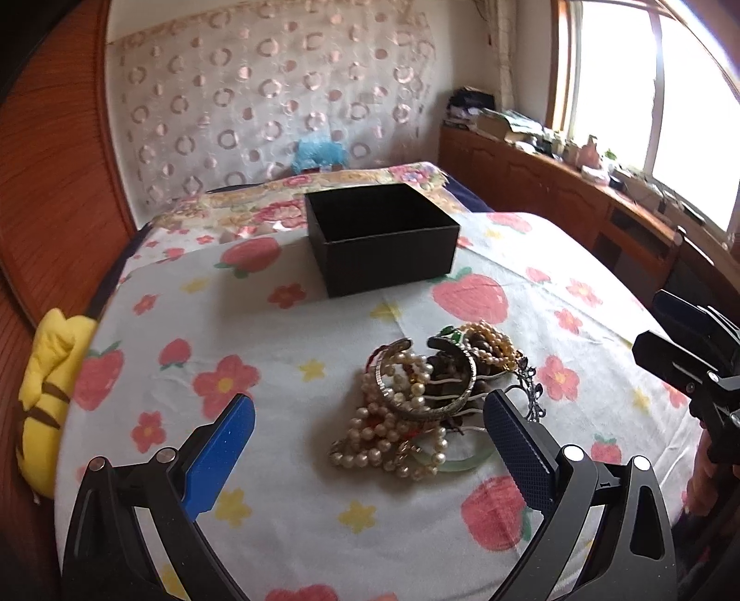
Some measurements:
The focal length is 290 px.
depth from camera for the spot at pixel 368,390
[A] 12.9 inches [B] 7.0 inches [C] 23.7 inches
[B] 7.0 inches

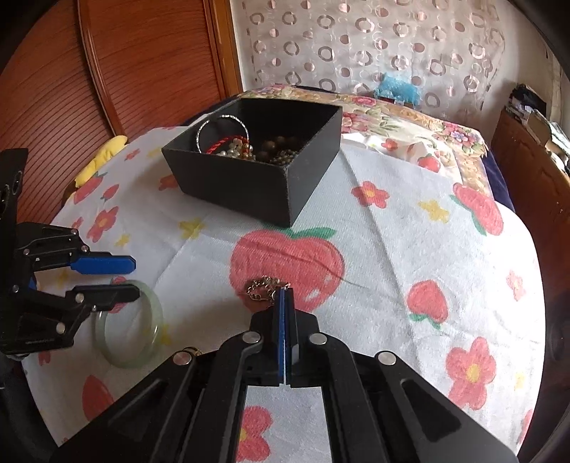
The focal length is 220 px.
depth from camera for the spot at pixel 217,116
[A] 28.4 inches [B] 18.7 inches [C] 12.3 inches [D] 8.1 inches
[D] 8.1 inches

